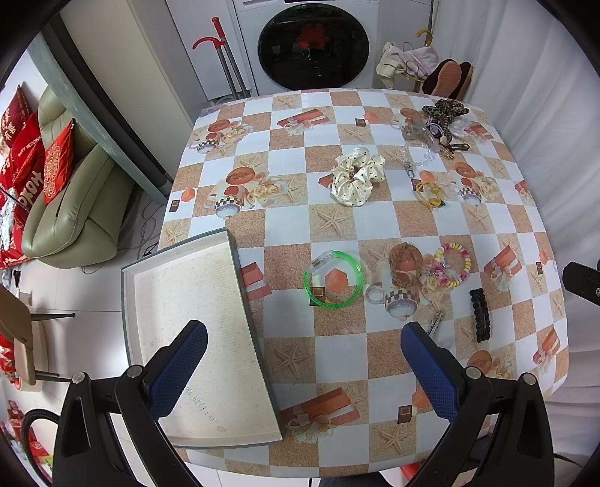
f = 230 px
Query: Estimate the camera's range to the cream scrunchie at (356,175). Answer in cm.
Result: 31.8cm
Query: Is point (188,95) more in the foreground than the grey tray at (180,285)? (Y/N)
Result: N
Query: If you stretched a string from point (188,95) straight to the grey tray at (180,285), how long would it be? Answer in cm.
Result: 86.1cm
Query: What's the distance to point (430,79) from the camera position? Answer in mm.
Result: 575mm
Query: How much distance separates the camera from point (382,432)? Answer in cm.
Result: 22.2cm
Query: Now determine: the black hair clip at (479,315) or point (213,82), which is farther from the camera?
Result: point (213,82)
